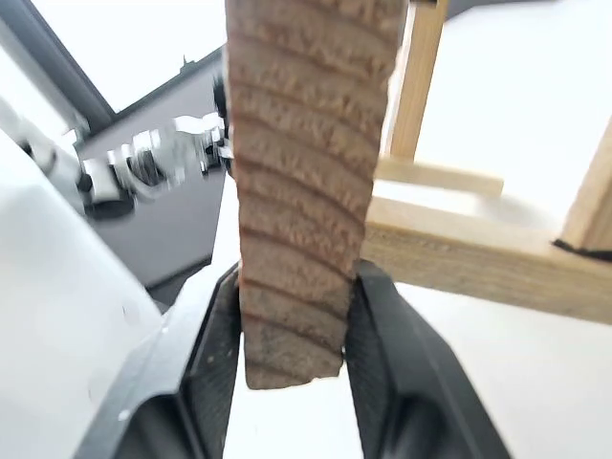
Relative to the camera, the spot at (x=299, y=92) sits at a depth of 6.7 cm.
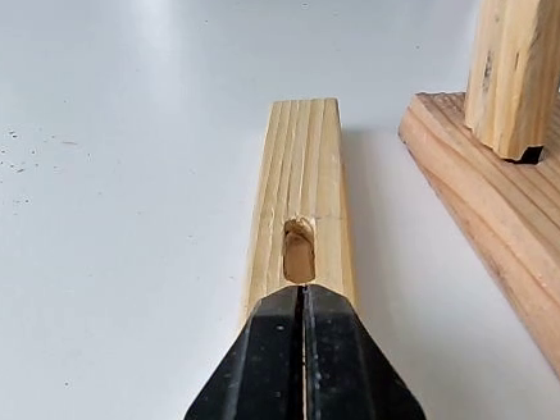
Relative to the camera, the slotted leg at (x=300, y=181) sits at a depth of 14.8 cm.
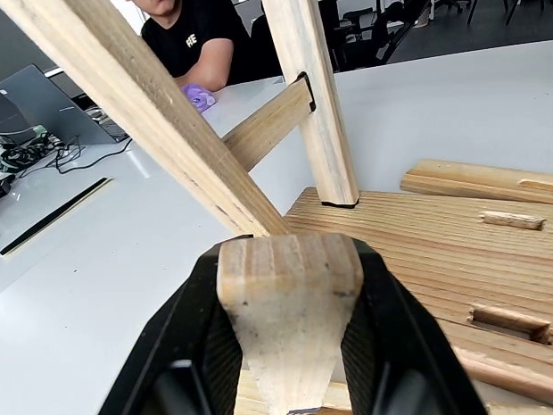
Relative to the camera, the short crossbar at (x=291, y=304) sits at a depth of 6.2 cm.
